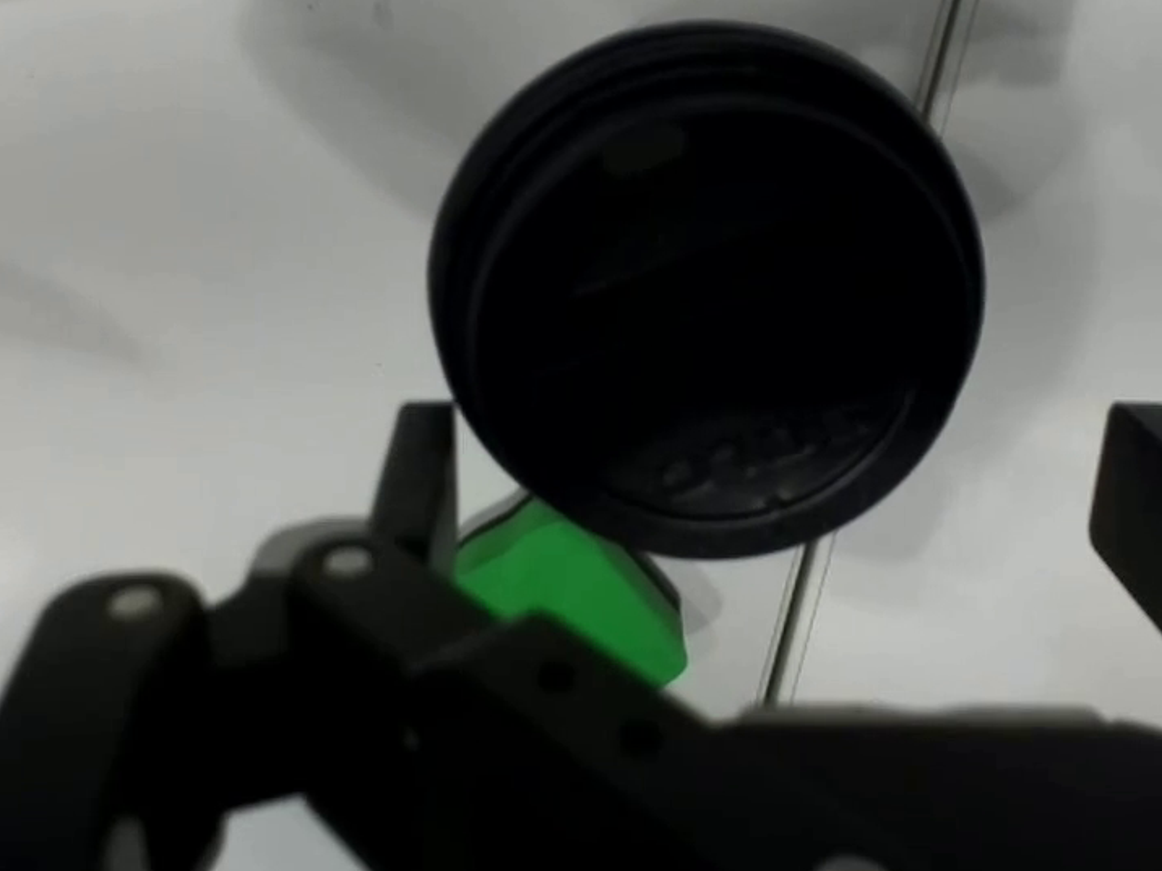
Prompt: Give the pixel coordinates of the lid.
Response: column 708, row 287

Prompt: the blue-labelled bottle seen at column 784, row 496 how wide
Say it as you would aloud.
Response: can't see any blue-labelled bottle

